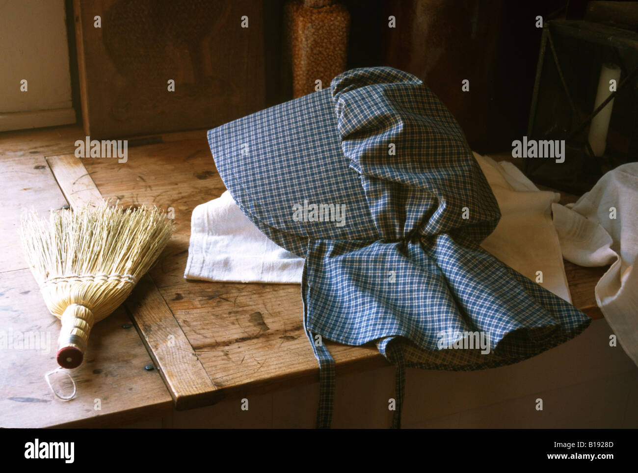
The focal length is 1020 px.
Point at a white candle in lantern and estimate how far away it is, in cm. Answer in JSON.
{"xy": [605, 112], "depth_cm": 172.9}
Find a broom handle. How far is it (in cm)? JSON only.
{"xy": [74, 335], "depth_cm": 127.2}
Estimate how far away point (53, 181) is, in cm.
173.7
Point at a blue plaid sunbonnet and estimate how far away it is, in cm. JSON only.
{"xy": [386, 227], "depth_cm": 143.8}
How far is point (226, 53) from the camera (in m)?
1.958
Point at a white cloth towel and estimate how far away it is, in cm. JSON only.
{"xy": [276, 264], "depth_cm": 148.6}
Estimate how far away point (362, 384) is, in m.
1.395
